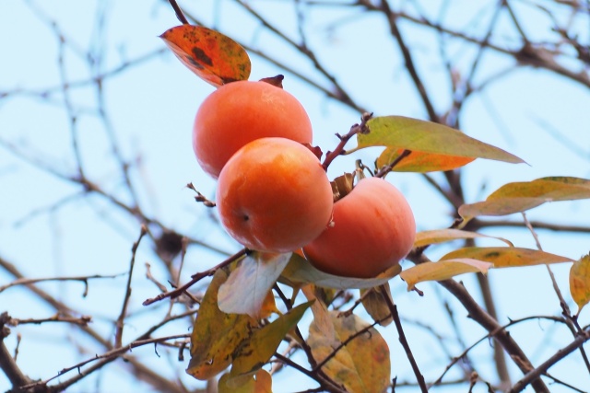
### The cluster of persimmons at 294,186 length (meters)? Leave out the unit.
0.144

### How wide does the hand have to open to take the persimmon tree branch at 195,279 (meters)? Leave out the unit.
0.005

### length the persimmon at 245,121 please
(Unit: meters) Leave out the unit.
0.066

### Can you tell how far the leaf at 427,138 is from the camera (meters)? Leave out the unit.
0.621

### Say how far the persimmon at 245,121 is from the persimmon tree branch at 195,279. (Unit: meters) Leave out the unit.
0.104

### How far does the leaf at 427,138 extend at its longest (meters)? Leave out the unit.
0.097

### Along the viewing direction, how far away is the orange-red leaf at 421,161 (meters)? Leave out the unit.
0.703

